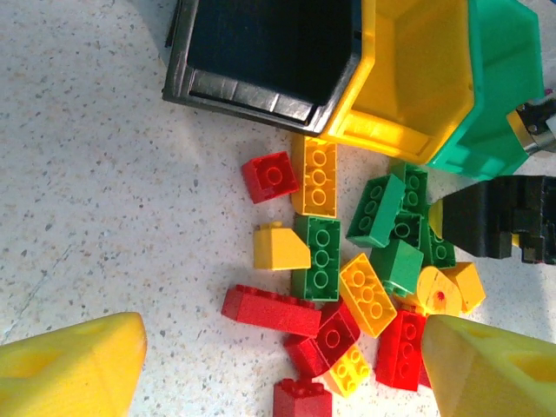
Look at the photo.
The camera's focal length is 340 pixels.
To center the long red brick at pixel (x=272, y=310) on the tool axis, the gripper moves 1 centimetre left and 9 centimetres down.
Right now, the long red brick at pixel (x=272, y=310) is 14 centimetres from the gripper tips.
